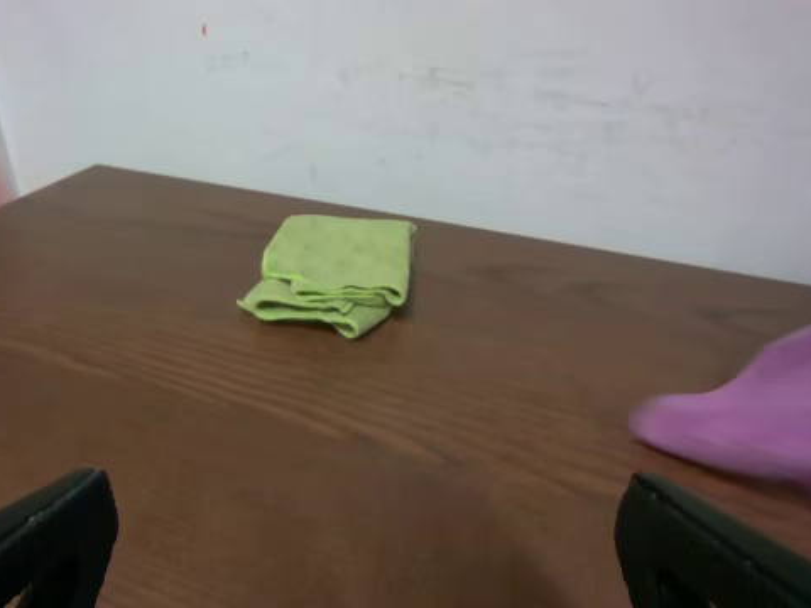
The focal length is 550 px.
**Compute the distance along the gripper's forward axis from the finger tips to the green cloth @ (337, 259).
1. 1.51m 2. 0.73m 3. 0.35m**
3.

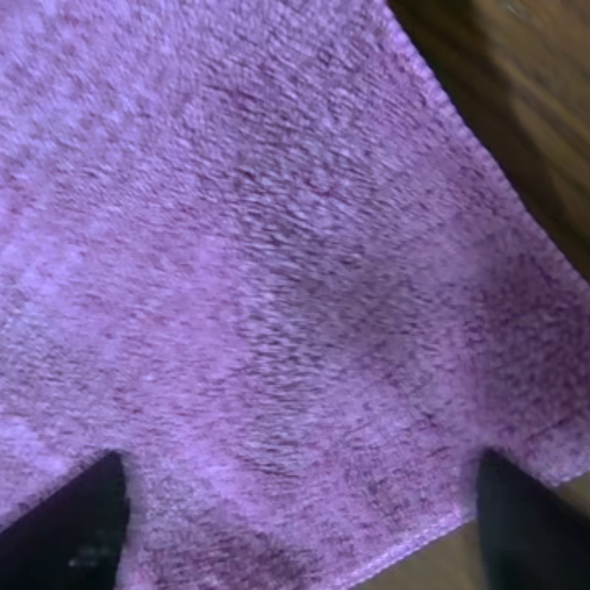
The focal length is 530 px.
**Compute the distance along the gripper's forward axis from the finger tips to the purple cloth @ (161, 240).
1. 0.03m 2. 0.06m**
2.

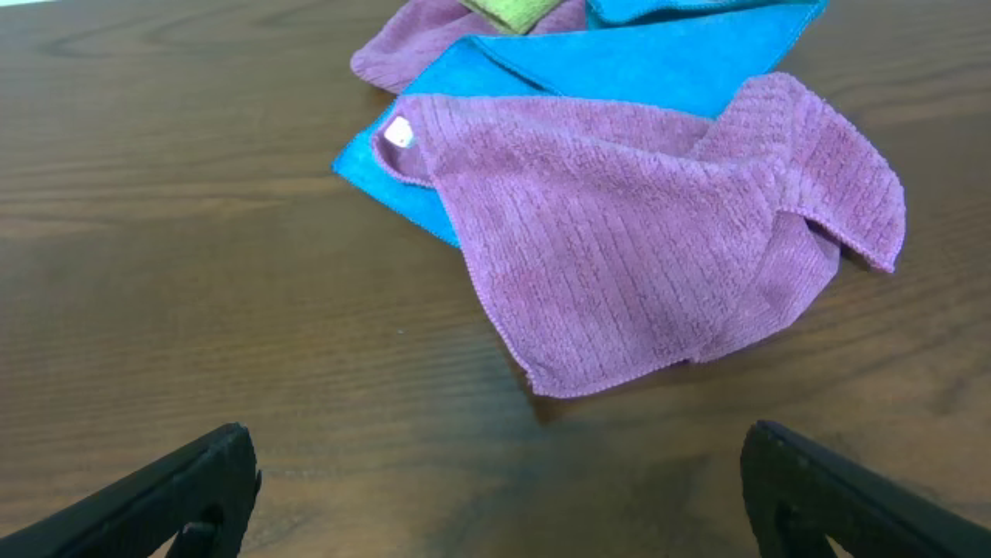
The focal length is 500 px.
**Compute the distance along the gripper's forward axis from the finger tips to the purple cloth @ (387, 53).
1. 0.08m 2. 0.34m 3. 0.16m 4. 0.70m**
2.

